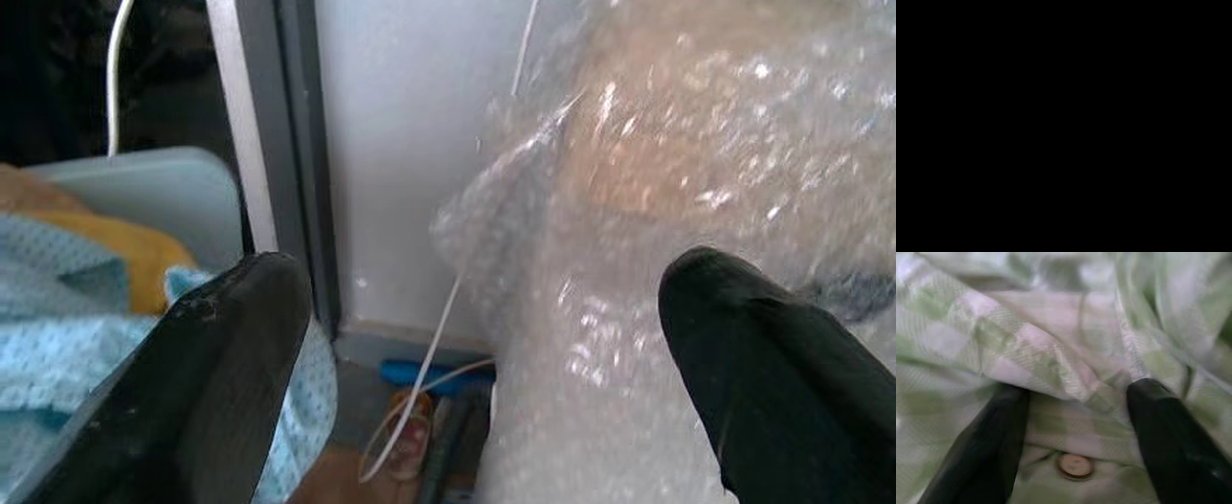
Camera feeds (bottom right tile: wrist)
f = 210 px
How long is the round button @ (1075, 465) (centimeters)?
about 1.5 cm
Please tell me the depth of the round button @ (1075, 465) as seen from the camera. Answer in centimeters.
about 8.7 cm
